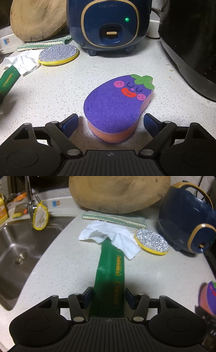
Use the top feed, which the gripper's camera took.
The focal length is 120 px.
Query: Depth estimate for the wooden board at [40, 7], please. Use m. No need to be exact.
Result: Around 0.34 m
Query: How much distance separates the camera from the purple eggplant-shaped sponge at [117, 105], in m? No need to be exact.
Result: Around 0.13 m
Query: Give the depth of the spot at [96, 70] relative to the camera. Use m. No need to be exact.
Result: Around 0.25 m
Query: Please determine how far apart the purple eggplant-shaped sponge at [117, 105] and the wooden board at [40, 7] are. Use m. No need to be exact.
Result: Around 0.46 m
